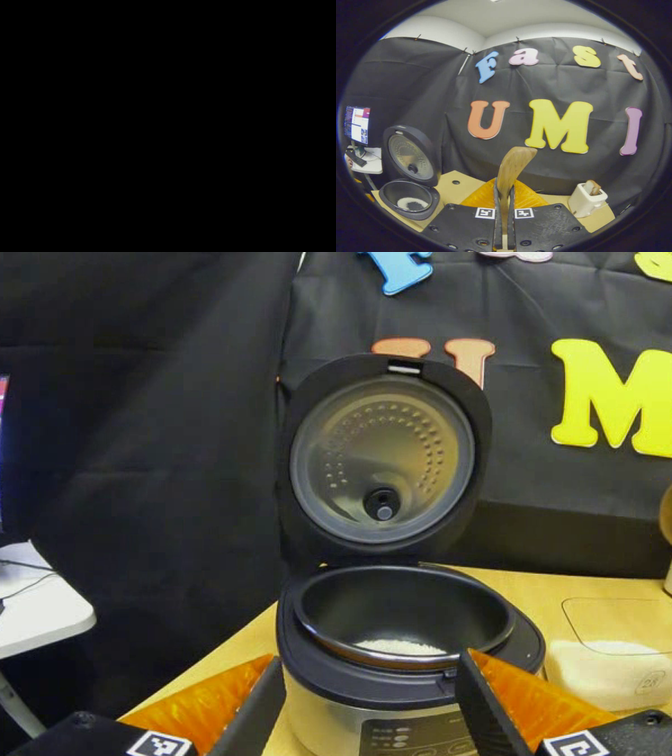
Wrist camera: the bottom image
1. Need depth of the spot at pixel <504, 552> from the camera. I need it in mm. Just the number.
747
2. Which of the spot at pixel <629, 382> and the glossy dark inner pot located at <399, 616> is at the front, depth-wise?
glossy dark inner pot located at <399, 616>
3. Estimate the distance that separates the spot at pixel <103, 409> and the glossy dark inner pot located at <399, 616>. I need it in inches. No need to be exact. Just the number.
31
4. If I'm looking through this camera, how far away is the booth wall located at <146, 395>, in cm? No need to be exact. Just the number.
74
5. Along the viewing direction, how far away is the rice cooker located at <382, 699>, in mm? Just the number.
172
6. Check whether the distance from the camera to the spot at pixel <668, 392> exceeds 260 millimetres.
yes
